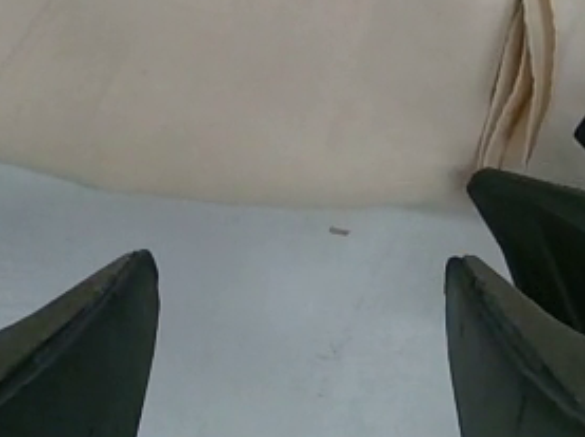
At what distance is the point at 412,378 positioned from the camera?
16.22 inches

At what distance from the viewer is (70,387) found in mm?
103

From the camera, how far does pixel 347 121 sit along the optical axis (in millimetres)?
327

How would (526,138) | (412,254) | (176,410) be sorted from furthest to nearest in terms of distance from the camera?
1. (412,254)
2. (176,410)
3. (526,138)

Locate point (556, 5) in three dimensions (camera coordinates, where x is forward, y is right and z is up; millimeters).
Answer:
(326, 107, 86)

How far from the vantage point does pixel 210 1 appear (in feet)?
1.118

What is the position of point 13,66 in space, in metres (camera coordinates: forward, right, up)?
(0.314, -0.104, 0.057)

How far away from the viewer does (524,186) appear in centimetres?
27.8

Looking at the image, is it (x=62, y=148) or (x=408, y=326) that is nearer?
(x=62, y=148)

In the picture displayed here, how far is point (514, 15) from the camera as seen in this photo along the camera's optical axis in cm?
32.2

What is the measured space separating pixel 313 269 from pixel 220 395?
0.226 ft

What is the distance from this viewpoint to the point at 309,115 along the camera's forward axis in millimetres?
330

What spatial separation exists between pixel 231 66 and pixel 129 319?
0.224 metres

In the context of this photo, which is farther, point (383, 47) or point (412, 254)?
point (412, 254)

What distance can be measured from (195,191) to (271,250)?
0.052 meters

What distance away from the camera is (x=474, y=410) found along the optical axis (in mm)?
120

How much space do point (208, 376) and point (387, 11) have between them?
17.2cm

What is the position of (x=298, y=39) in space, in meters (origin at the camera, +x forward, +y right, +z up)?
(0.336, 0.003, 0.073)

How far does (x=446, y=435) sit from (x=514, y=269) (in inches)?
6.36

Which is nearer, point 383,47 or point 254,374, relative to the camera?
point 383,47

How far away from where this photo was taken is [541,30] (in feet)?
1.059

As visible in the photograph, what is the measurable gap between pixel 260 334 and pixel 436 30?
153 millimetres

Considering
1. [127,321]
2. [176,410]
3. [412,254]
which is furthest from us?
[412,254]
